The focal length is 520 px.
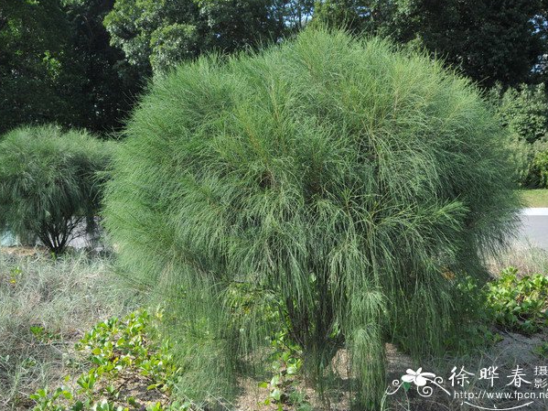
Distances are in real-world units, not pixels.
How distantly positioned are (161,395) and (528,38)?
22.8 metres

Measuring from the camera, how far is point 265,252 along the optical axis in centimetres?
267

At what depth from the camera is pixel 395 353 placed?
12.1 ft

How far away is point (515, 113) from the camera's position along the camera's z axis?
20329 millimetres

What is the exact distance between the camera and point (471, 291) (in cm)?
314

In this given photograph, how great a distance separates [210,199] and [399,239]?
1003 mm

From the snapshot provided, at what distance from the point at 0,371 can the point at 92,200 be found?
4.08 metres

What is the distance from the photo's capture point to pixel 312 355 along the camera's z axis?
3129 mm

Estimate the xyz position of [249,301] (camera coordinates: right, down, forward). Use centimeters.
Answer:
(-14, 53, 290)

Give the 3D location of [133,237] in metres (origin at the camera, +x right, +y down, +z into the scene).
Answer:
(-0.82, 0.19, 3.03)

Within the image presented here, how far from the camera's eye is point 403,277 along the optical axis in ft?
9.10

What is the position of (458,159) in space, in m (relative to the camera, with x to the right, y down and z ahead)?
(1.02, -0.25, 2.91)

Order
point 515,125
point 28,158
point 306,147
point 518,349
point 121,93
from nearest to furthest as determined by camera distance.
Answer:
point 306,147 < point 518,349 < point 28,158 < point 515,125 < point 121,93

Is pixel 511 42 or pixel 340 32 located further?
pixel 511 42

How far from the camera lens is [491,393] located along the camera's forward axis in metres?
3.28

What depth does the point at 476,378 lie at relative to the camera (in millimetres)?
3241

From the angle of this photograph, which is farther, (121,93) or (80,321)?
(121,93)

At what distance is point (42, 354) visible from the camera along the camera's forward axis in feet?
12.8

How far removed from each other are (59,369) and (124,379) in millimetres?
512

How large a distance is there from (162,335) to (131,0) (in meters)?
20.9

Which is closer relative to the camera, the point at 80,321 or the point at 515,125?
the point at 80,321

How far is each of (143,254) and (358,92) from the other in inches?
59.5

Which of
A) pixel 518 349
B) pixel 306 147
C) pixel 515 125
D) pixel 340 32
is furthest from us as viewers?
pixel 515 125
